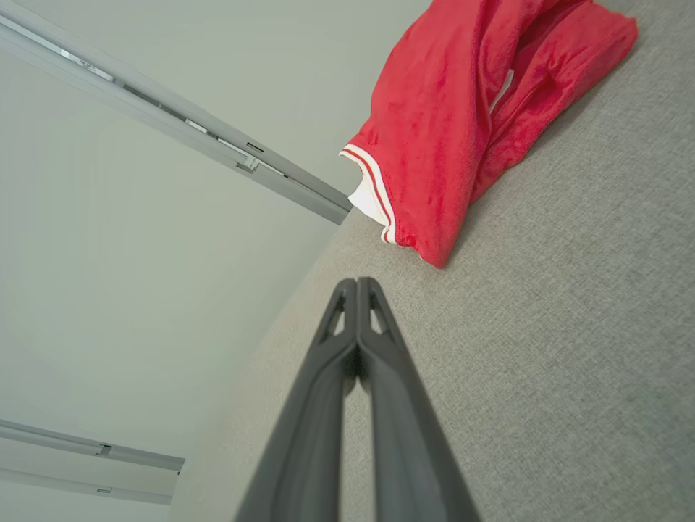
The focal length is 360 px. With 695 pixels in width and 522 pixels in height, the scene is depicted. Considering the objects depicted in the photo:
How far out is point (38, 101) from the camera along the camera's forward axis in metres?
0.577

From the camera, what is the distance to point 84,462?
982 mm

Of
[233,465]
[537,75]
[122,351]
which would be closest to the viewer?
[537,75]

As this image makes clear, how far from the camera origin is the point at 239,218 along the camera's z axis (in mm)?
761

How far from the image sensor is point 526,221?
0.662ft

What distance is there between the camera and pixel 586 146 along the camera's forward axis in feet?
0.622

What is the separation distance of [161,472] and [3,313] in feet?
2.167

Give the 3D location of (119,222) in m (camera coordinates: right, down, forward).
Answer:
(-0.462, -0.078, 0.712)

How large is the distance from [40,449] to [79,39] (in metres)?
1.042

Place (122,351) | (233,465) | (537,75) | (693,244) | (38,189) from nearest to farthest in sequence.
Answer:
(693,244), (537,75), (233,465), (38,189), (122,351)

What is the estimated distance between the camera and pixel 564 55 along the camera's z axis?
0.192 meters

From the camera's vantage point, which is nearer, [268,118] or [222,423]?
[222,423]

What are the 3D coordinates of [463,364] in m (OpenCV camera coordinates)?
(0.065, 0.058, 0.201)

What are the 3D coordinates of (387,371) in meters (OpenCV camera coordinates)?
(0.008, 0.022, 0.071)

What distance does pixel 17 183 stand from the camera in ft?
2.075

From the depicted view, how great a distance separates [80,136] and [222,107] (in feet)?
0.841

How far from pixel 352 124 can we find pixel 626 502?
0.696 metres

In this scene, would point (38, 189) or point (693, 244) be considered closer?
point (693, 244)

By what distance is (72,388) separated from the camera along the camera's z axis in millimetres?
889

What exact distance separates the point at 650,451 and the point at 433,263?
0.140 metres

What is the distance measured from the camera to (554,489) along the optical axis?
5.79 inches

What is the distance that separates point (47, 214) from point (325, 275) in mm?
631

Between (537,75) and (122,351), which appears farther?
(122,351)
